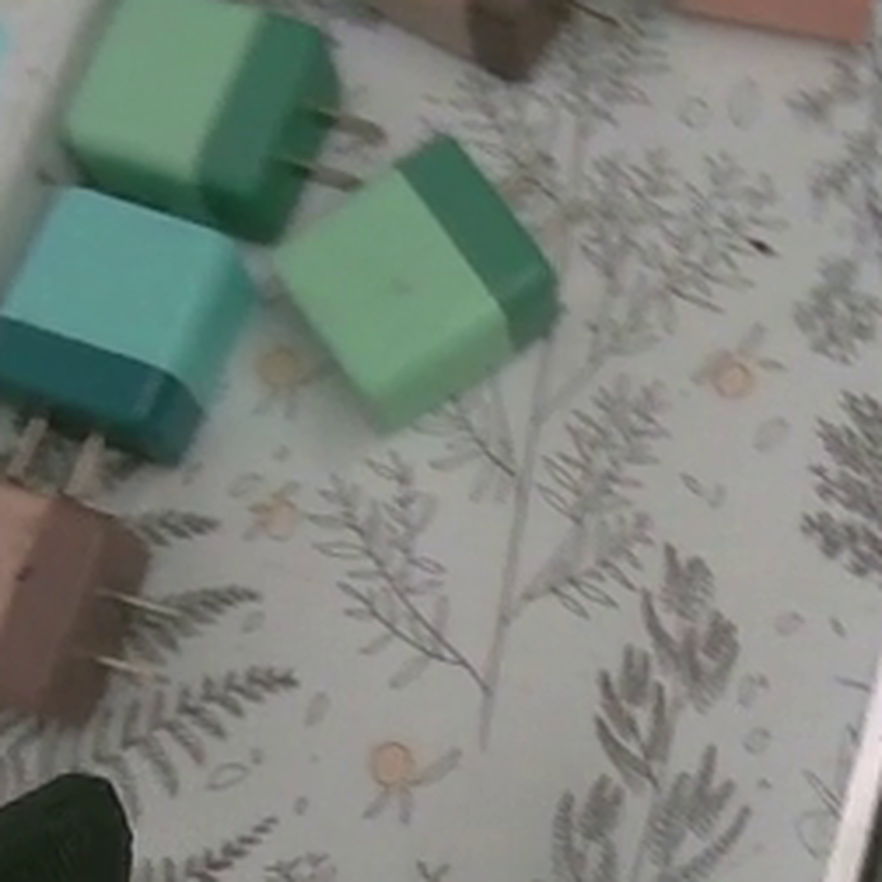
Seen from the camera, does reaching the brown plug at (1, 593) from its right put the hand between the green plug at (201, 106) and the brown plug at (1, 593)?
yes
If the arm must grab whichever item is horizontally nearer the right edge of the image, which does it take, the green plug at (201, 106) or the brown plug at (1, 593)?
the green plug
